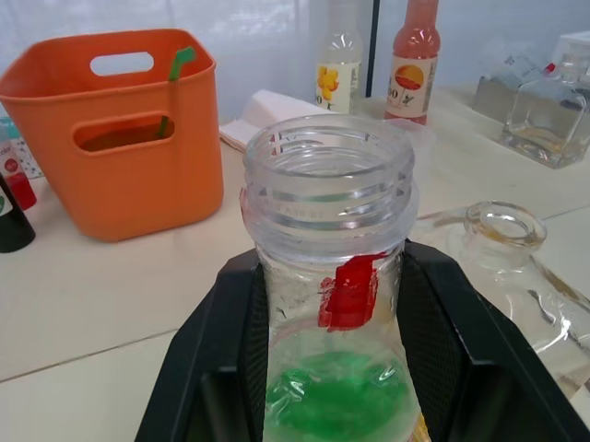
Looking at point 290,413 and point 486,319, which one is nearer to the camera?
point 486,319

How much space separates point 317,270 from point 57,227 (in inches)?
15.83

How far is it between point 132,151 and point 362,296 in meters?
0.28

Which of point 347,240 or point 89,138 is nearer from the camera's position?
point 347,240

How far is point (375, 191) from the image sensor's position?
69mm

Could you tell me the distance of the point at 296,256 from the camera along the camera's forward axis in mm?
75

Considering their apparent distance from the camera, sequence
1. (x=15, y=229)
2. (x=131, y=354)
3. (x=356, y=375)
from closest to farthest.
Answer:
1. (x=356, y=375)
2. (x=131, y=354)
3. (x=15, y=229)

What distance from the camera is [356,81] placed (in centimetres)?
50.7

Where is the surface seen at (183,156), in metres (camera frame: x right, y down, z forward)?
(-0.101, -0.055, 0.329)

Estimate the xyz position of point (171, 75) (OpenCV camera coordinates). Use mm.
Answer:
(-92, -106, 272)

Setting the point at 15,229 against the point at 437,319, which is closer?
the point at 437,319

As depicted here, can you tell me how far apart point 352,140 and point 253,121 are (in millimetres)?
499

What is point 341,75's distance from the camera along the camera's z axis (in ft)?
1.61

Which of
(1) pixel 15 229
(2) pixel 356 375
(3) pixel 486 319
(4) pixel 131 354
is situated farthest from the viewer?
(1) pixel 15 229

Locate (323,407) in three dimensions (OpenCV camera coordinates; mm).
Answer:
(7, 52, 98)

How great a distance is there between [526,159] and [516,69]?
0.16 meters

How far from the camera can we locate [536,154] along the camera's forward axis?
18.41 inches

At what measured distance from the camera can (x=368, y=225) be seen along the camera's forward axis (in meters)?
0.07

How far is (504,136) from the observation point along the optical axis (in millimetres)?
506

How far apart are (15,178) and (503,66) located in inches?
26.52

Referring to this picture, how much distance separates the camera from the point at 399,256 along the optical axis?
0.08 metres

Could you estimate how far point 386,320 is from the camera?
3.56 inches

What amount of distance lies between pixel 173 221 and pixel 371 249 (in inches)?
12.62
